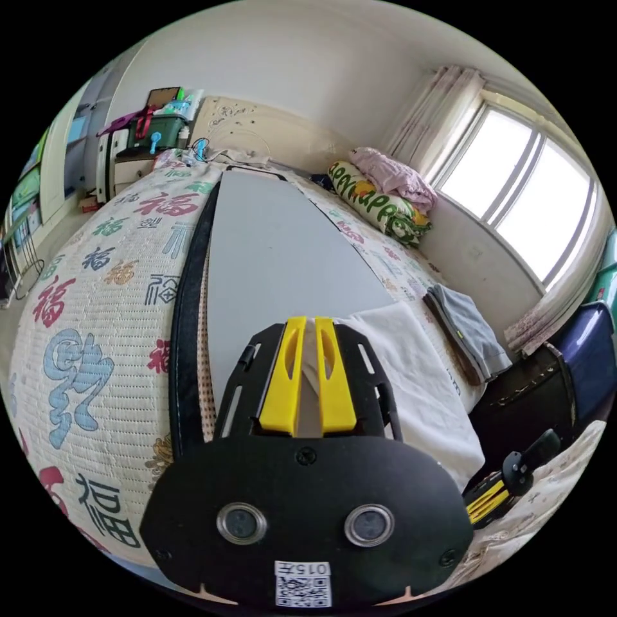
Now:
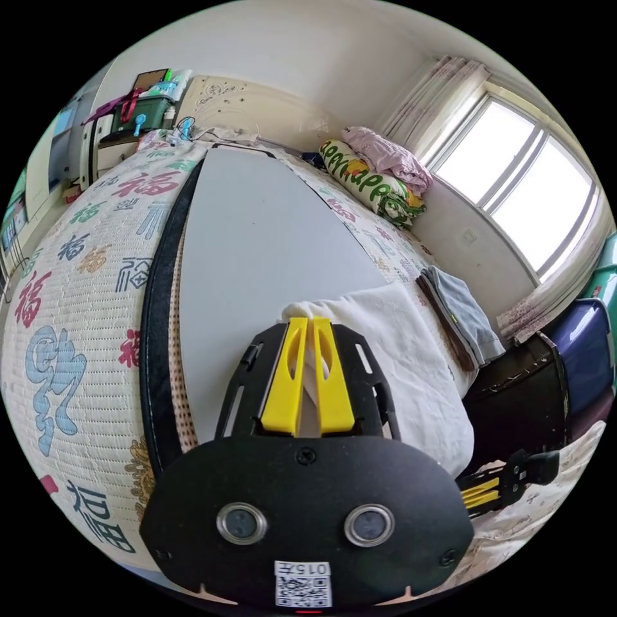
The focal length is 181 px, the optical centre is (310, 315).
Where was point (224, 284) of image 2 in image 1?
[247, 303]
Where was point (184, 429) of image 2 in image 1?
[209, 429]
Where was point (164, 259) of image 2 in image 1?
[191, 279]
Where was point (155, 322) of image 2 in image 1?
[185, 334]
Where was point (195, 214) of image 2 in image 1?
[216, 237]
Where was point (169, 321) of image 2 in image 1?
[197, 334]
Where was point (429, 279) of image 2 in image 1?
[435, 297]
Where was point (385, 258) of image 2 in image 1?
[393, 277]
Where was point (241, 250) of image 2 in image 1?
[261, 272]
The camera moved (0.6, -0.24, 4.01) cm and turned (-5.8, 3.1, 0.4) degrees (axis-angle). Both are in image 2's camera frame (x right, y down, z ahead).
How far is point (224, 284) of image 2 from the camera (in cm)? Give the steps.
Same point in image 1: (247, 303)
Lens distortion: too large to triangulate
Depth by eye ≈ 29.2 cm
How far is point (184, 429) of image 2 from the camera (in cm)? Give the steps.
Same point in image 1: (209, 429)
Lens distortion: too large to triangulate
Depth by eye ≈ 15.9 cm
